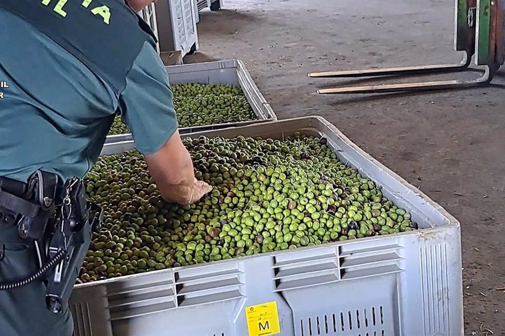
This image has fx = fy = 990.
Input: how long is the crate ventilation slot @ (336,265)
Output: approximately 0.3 metres
